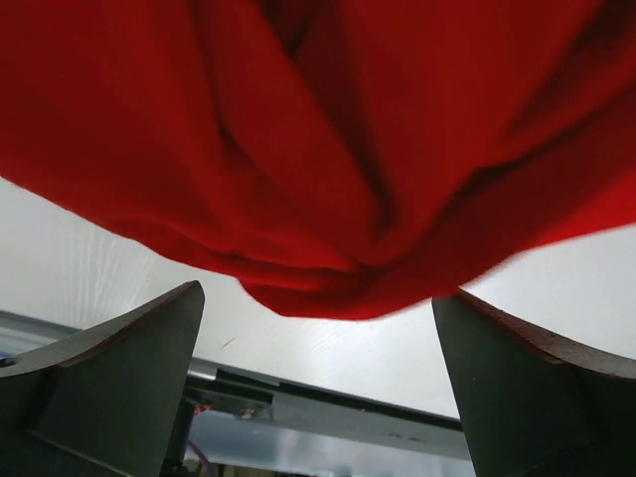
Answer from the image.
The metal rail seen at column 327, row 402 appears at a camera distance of 0.402 meters.
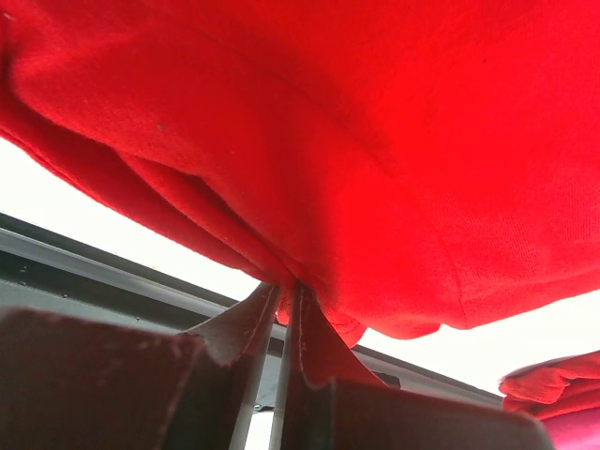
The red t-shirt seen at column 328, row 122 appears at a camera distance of 0.094 meters.
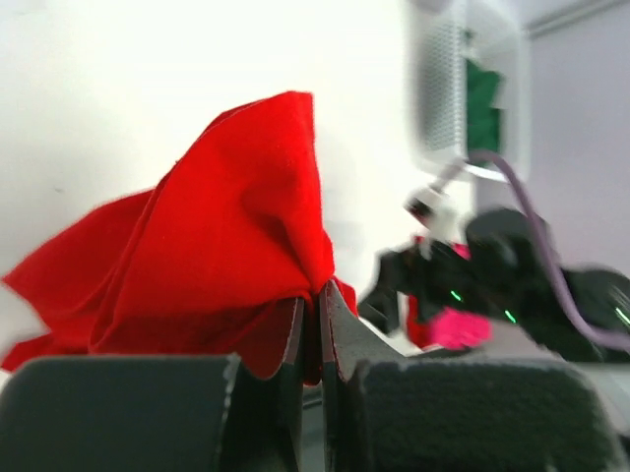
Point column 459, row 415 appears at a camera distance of 0.031 meters.
